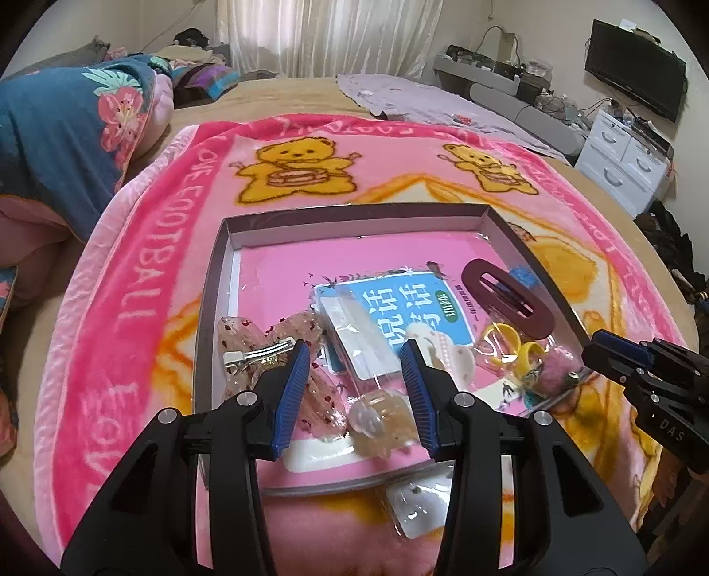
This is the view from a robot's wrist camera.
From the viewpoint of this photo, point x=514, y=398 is 18 centimeters away.
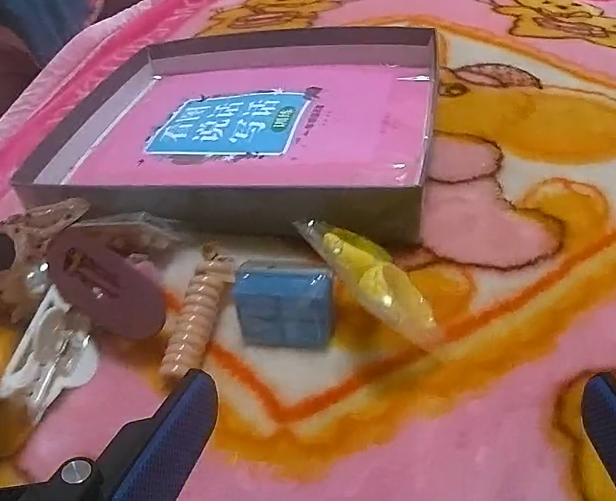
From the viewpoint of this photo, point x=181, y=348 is 20 centimeters away.
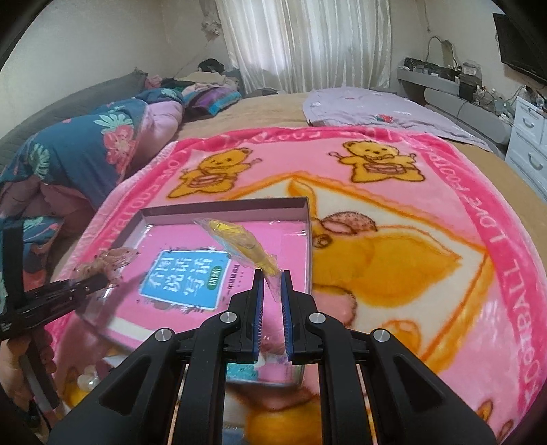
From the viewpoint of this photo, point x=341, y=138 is 50 centimeters away.
